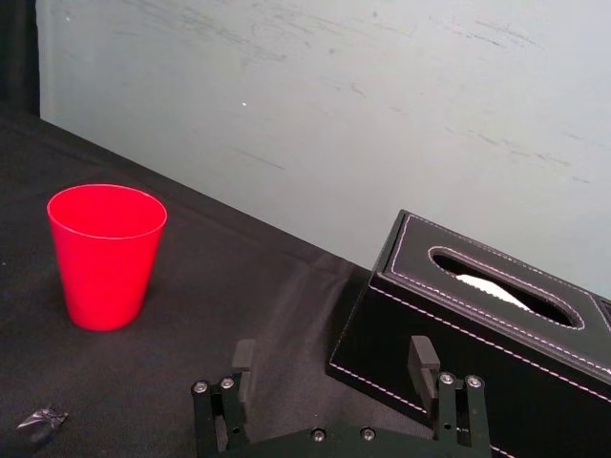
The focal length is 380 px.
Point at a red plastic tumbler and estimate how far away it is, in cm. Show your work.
Location: (107, 226)
Opposite edges: (101, 184), (129, 321)
Apparent span = √((129 − 101)² + (321 − 184)²) = 140 px
Real span ≈ 9.3 cm
Depth = focal length × real span ÷ apparent span = 380 × 9.3 ÷ 140 = 25.2 cm
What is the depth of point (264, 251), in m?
0.387
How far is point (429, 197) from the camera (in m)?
0.654
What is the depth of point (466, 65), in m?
0.563
